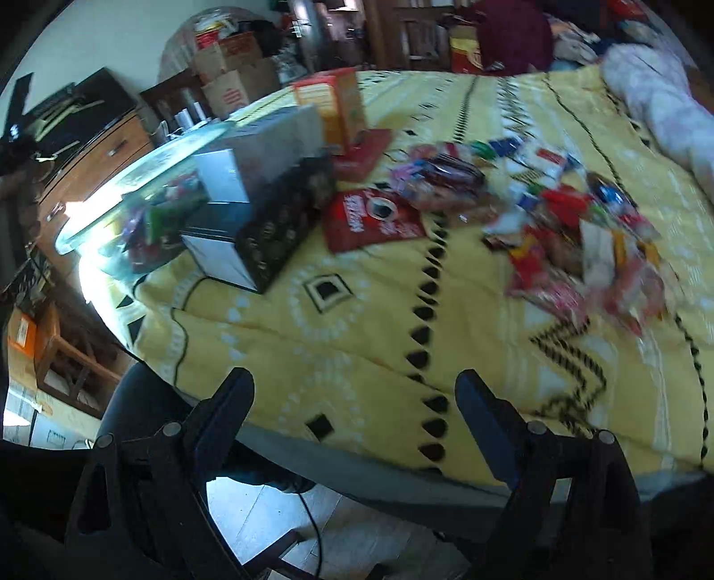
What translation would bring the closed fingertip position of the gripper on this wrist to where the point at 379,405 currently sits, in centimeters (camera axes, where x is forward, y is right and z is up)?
(5.4, 1.6, -4.1)

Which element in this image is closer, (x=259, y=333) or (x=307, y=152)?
(x=259, y=333)

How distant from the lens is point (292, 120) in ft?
0.823

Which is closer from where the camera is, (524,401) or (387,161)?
(524,401)

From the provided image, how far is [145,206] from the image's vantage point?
0.228m

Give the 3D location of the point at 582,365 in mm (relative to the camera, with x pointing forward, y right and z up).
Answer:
(145, 167, -51)

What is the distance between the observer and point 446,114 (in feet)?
1.586

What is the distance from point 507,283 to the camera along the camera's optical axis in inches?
8.60

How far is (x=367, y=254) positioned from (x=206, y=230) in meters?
0.158

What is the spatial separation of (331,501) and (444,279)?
1.987 ft

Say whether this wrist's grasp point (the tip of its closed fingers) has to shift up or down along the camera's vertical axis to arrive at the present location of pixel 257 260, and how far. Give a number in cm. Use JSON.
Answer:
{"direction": "up", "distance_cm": 6.9}

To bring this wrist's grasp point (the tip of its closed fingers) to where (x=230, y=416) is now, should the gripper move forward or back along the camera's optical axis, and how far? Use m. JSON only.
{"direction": "back", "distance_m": 0.051}

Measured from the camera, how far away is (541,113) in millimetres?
467

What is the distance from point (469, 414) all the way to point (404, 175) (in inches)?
12.38

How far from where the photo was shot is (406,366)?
186 millimetres

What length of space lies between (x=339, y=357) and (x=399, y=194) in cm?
19.9

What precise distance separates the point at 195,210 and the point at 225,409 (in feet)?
0.909

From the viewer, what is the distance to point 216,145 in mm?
208

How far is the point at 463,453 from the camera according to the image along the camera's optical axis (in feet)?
0.488

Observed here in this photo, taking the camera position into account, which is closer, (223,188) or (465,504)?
(465,504)

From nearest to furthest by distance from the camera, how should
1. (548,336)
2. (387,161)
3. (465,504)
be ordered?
(465,504) < (548,336) < (387,161)

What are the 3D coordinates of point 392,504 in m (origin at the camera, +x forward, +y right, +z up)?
(0.152, 0.026, -0.148)

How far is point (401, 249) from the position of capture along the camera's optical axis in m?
0.268

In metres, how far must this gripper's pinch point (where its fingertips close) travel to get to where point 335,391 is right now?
0.081

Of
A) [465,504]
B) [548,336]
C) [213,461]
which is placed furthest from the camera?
[548,336]

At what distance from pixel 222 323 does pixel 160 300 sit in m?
0.102

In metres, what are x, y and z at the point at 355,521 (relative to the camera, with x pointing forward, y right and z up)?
(0.486, 0.000, -0.533)
